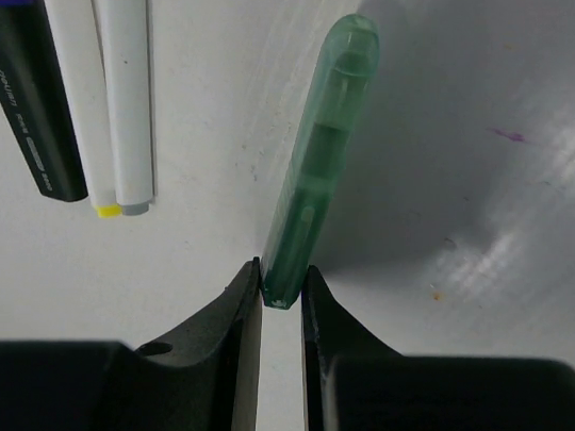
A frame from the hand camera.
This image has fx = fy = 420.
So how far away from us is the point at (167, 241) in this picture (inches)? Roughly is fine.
7 in
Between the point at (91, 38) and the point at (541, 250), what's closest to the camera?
the point at (541, 250)
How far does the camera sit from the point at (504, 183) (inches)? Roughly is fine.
4 in
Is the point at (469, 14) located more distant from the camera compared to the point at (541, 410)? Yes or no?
yes
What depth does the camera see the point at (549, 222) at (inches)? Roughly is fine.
4 in
